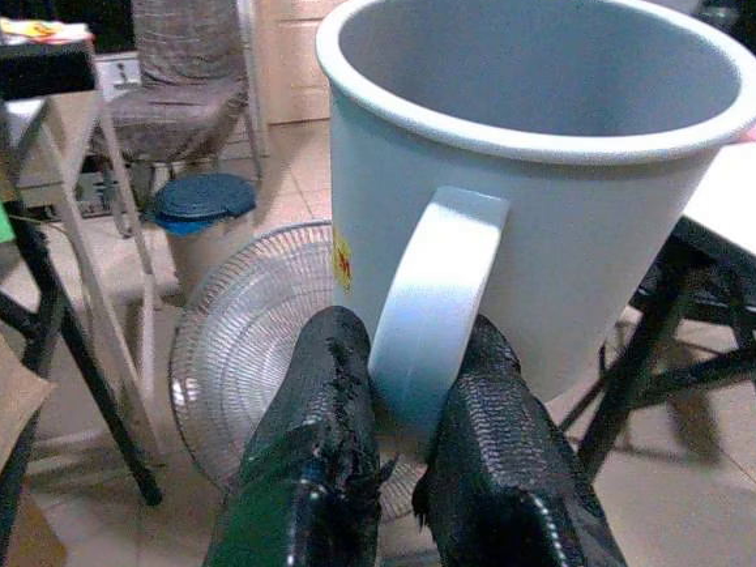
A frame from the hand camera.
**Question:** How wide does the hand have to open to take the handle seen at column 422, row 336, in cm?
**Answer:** Roughly 1.1 cm

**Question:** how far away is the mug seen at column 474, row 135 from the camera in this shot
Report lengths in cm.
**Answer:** Roughly 6.8 cm

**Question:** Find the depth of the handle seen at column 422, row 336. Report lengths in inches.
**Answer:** Roughly 2.6 in

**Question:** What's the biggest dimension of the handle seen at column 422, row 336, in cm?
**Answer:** Roughly 3.4 cm

